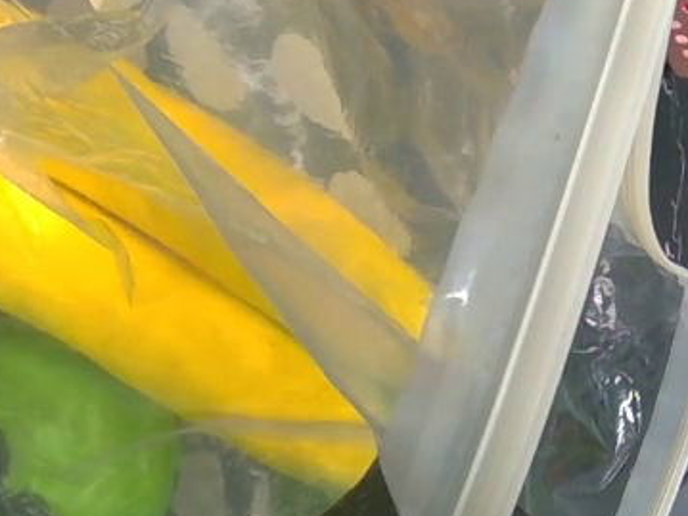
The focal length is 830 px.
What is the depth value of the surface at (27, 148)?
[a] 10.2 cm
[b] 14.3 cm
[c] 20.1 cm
[c] 20.1 cm
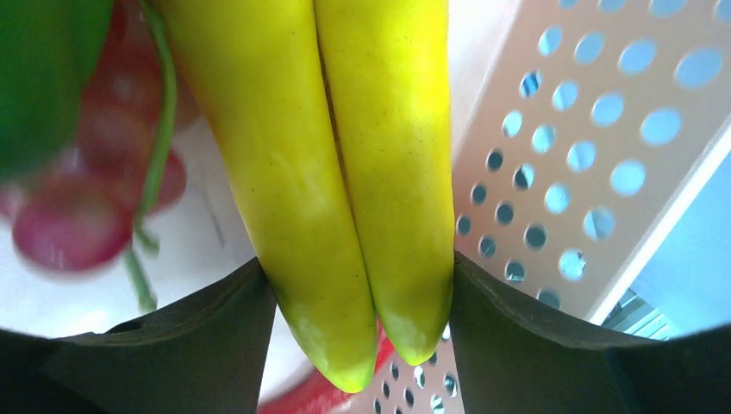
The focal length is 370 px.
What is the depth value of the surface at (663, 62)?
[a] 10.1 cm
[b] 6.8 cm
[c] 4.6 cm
[a] 10.1 cm
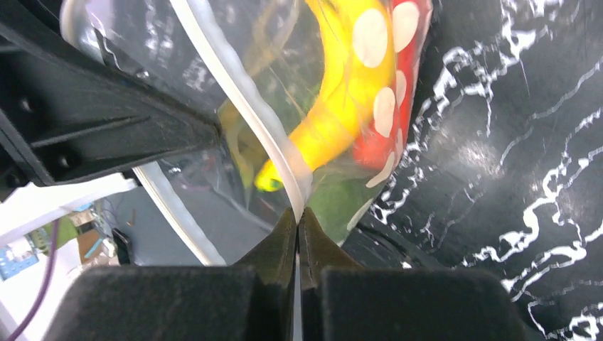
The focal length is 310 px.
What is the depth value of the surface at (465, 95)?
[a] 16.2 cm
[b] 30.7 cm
[b] 30.7 cm
